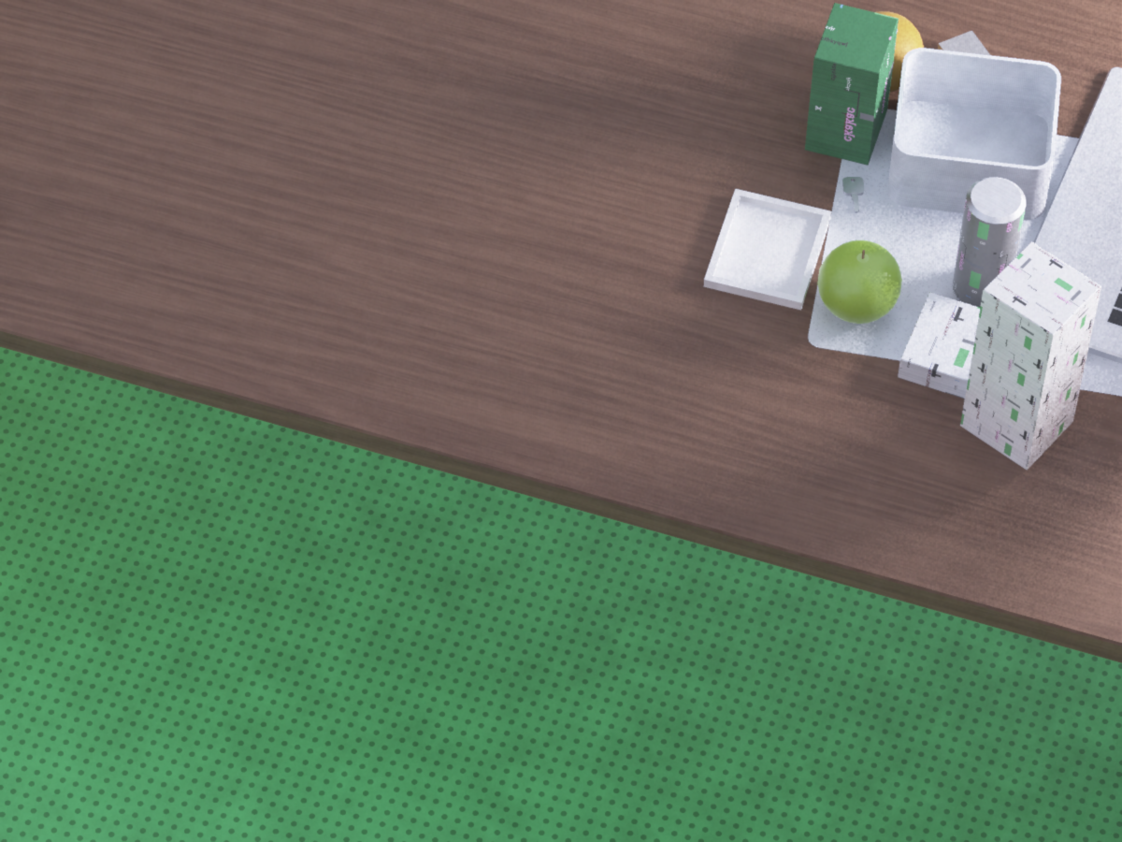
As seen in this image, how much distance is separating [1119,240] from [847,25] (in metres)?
0.319

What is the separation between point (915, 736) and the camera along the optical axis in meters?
4.004

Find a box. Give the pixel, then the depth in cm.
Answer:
[941, 345], 340.4 cm

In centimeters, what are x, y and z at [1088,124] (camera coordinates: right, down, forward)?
(49.7, -27.8, 357.6)

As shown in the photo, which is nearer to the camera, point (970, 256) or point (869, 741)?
point (970, 256)

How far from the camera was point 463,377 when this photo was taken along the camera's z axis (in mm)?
3412

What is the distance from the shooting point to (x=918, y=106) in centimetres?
359.8

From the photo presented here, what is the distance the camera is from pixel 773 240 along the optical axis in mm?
3502

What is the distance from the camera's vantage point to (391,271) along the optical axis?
348.1 centimetres

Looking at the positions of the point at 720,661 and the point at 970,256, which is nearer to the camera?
the point at 970,256

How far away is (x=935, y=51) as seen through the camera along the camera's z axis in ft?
11.626

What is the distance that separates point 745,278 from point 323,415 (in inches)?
16.20

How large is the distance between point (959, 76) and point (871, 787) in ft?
2.670

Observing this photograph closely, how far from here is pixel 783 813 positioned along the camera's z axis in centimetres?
394.9

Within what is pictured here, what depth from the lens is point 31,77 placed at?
3.611 m

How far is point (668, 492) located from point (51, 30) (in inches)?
31.08

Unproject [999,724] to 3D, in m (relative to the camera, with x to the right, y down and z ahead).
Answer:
(0.464, 0.320, 4.014)
